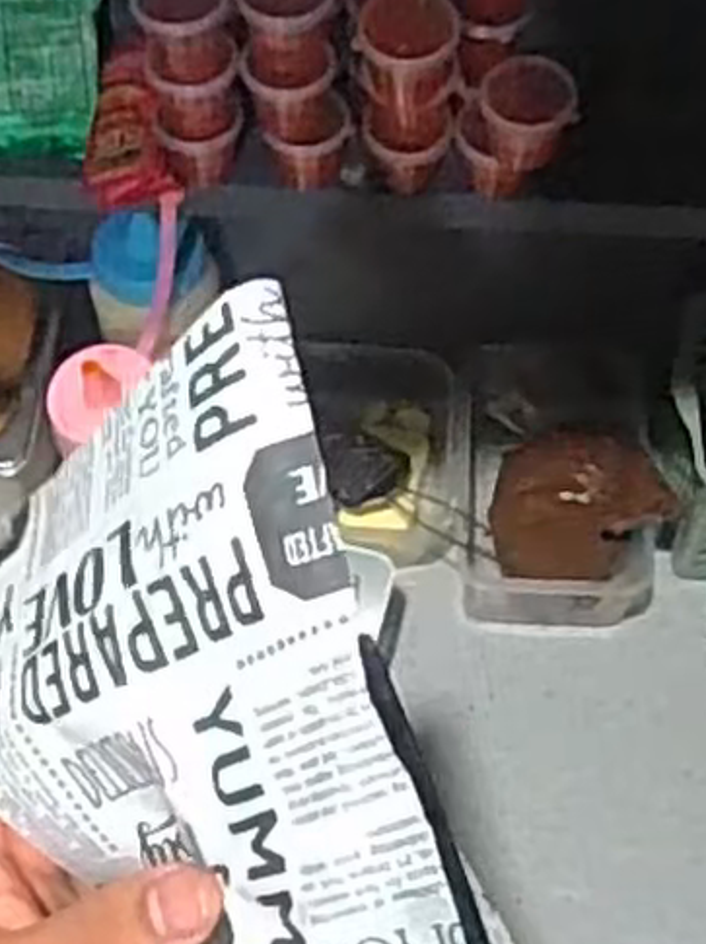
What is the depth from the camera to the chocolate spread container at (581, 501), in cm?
77.1
